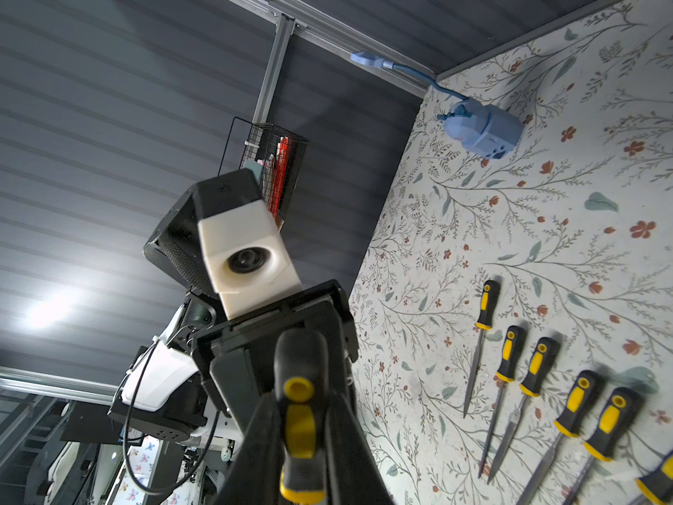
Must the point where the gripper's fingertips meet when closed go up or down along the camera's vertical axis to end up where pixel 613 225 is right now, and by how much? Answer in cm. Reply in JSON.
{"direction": "up", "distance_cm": 7.4}

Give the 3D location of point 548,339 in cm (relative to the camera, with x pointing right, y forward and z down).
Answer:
(22.0, 32.6, 8.5)

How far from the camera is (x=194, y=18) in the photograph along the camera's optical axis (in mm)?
559

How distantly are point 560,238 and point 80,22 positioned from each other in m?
0.891

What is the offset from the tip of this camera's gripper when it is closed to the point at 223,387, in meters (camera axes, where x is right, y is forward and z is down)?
(-0.048, 0.045, 0.016)

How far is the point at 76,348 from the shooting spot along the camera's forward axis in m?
0.672

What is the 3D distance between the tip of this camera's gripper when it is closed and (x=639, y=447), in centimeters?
31.5

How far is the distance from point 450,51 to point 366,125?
220mm

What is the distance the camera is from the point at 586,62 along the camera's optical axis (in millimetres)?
381

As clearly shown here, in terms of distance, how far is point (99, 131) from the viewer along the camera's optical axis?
563mm

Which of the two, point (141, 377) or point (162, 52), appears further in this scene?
point (162, 52)

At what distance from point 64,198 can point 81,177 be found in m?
0.063

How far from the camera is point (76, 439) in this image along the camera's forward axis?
74.8 centimetres

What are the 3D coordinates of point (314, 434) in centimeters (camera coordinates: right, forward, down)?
(-0.6, 7.7, 4.6)

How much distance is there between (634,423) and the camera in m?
0.264

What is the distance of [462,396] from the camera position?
0.412 m

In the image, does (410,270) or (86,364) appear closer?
(410,270)

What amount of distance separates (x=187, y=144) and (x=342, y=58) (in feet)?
1.364

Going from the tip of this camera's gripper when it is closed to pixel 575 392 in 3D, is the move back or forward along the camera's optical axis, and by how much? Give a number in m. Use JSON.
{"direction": "forward", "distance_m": 0.195}

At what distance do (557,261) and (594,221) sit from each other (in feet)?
0.163

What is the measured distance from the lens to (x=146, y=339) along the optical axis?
707 millimetres

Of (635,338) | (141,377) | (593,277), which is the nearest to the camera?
(635,338)

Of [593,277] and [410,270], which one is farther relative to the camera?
[410,270]

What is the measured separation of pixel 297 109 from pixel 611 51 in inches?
20.86

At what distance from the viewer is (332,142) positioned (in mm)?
718

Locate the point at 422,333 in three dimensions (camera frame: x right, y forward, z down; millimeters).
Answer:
(146, 513, 131)

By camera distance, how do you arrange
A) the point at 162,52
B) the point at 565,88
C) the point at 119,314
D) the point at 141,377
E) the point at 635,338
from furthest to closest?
the point at 119,314, the point at 162,52, the point at 565,88, the point at 141,377, the point at 635,338
